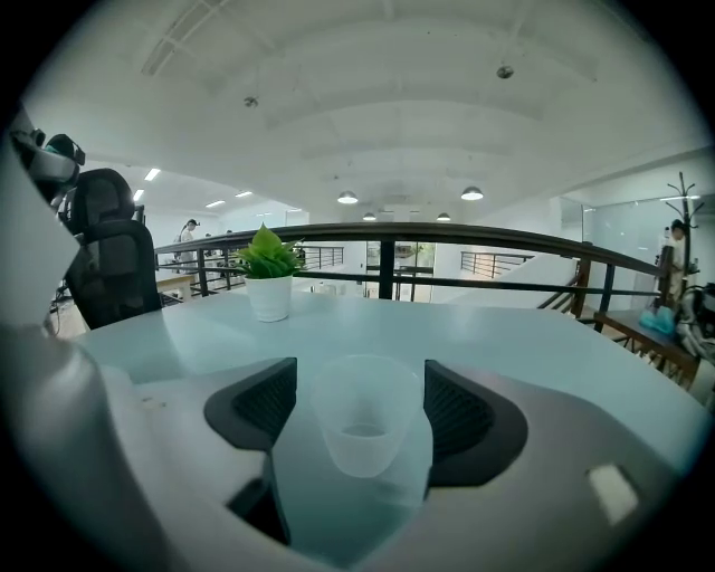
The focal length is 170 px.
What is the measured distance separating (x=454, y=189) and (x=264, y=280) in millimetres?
6627

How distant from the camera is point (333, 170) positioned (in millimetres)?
4535

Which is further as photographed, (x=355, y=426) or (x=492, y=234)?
(x=492, y=234)

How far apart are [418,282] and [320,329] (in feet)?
1.686

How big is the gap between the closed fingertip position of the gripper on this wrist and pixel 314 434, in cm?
10.2

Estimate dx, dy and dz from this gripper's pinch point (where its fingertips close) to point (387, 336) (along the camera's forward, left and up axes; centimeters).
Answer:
(20.5, -6.1, -5.4)

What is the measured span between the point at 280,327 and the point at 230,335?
0.102 m

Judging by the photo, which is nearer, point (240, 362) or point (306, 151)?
point (240, 362)

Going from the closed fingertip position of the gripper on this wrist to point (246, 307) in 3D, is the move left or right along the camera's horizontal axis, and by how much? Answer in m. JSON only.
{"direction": "left", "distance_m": 0.314}

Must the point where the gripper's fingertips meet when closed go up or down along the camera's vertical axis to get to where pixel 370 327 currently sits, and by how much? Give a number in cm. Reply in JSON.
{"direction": "down", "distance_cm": 4.6}

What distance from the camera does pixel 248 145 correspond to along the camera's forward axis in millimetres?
2620

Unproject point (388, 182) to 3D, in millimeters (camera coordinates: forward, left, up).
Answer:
(5209, -997, 3325)

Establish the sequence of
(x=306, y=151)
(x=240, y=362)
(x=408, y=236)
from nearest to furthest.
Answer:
(x=240, y=362), (x=408, y=236), (x=306, y=151)

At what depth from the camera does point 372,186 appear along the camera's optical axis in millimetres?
5434

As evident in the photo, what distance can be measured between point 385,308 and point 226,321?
408 mm

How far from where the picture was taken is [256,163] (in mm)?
3035

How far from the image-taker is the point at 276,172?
3659 mm

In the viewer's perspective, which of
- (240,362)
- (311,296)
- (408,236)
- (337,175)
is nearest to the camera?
(240,362)

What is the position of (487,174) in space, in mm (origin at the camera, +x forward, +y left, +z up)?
(3814, -3832, 3159)

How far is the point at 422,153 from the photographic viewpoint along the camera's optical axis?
358.9 centimetres

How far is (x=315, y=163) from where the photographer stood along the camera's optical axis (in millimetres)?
4185

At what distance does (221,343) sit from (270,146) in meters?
4.654

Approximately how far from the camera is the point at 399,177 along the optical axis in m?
4.811

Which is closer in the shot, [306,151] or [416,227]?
[416,227]

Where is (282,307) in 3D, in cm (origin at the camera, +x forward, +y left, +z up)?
(35.6, 17.1, -6.0)

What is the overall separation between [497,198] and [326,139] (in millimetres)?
4767

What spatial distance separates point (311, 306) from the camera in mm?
464
